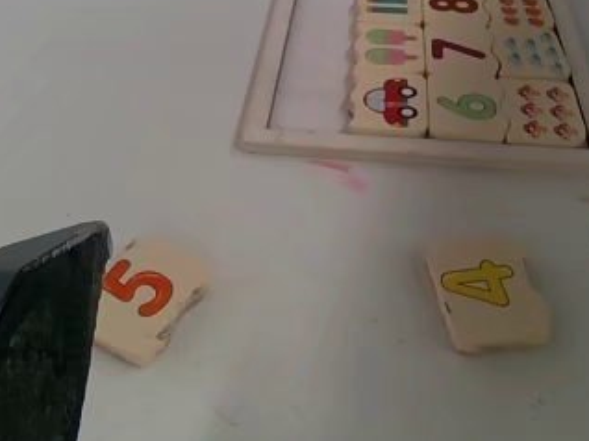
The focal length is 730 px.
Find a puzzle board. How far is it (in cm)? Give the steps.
Location: (423, 43)
Endpoints: (266, 30), (582, 48)
Size in the image = √((582 − 266)² + (48 − 30)²) = 317 px
Actual size ≈ 13.3 cm
Distance = focal length × actual size / size in the image = 730 × 13.3 / 317 = 30.6 cm
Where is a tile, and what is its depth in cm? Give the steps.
Location: (493, 308)
Endpoints: (440, 307), (530, 280)
Size in the image = √((530 − 440)² + (307 − 280)²) = 94 px
Actual size ≈ 2.7 cm
Distance = focal length × actual size / size in the image = 730 × 2.7 / 94 = 21.0 cm
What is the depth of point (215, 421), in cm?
18.2
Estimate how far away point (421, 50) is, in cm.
29.7
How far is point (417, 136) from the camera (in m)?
0.261
